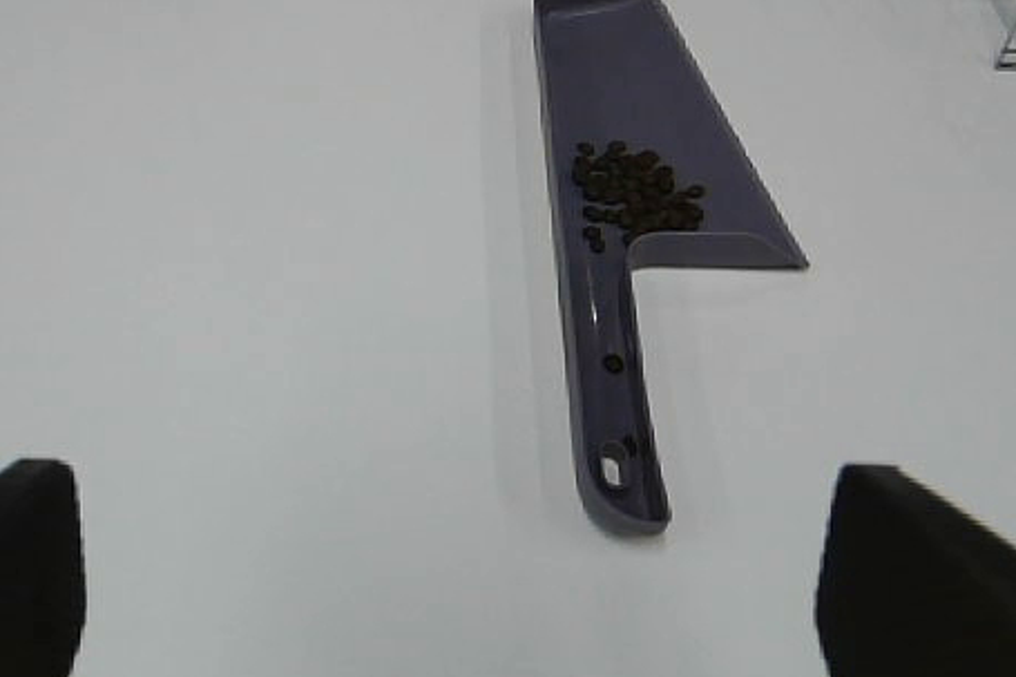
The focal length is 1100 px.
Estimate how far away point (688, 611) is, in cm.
38.5
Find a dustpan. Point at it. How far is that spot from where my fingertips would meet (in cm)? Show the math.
Where the fingertips would meet: pixel (457, 540), depth ≈ 12.1 cm
Dustpan: pixel (630, 132), depth ≈ 54.9 cm
Ahead = object depth − fingertip depth = 54.9 − 12.1 = 42.8 cm
Right of the fingertips ≈ 8.6 cm
Down from the fingertips ≈ -9.0 cm
Straight-line distance = √(ahead² + right² + down²) = √(42.8² + 8.6² + (-9.0)²) = 44.6 cm
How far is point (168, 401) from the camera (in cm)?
43.0
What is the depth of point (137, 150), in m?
0.522
